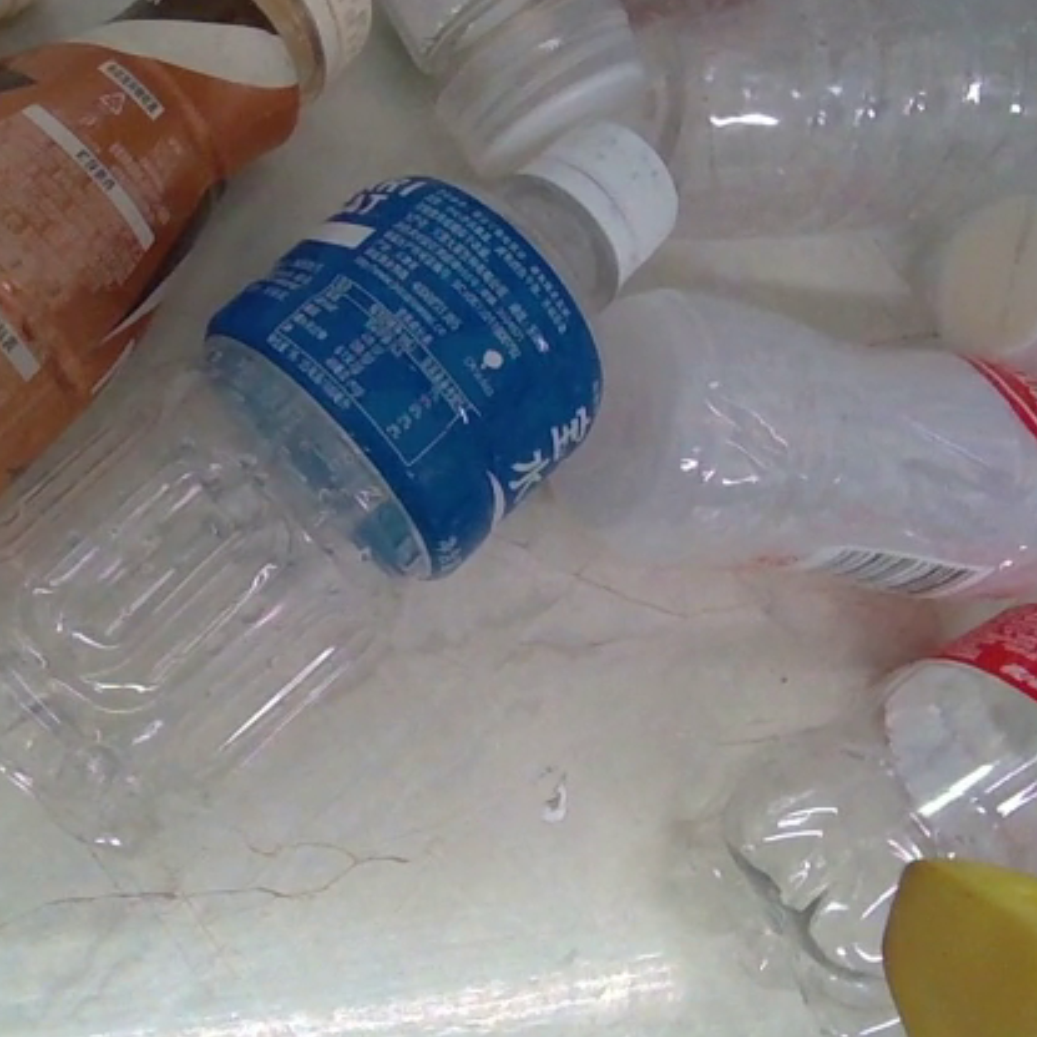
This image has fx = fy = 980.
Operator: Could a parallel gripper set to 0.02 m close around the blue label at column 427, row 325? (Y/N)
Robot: N.
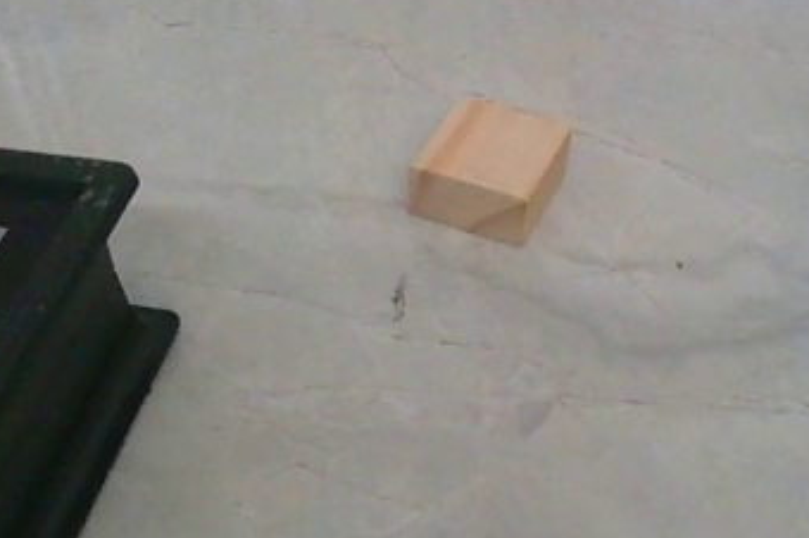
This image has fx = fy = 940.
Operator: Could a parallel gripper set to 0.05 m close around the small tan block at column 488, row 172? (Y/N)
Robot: Y.
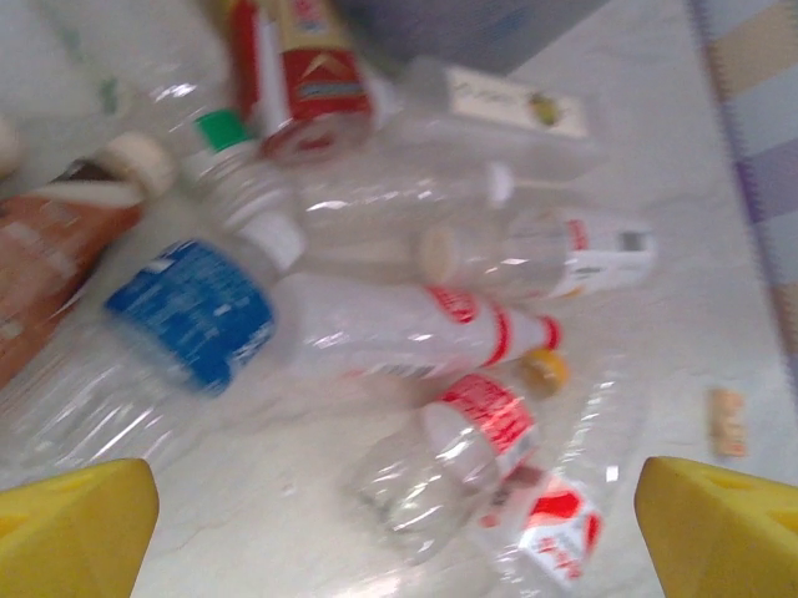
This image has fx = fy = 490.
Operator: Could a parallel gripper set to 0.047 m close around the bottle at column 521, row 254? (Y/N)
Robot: N.
